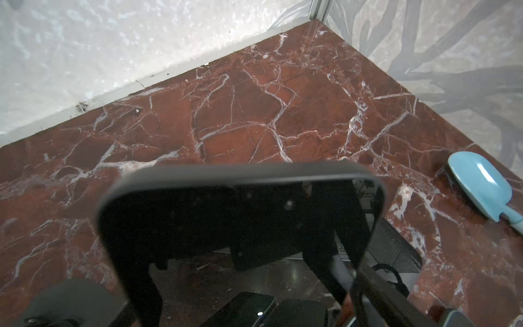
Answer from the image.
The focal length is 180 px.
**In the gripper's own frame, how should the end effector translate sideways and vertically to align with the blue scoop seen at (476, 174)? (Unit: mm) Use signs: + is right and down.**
291, 36

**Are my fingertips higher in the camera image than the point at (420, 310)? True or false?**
true

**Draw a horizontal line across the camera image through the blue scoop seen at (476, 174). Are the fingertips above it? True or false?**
false

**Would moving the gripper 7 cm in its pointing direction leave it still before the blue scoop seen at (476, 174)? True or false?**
true

